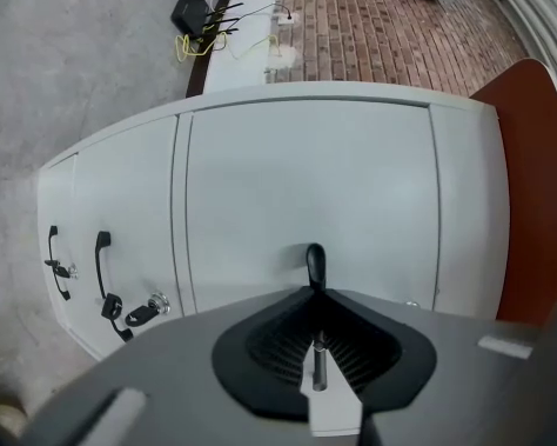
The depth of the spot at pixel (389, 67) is 50.6 cm.
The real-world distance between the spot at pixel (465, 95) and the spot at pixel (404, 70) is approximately 35.9 cm.
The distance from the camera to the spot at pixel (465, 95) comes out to 42.0 cm.
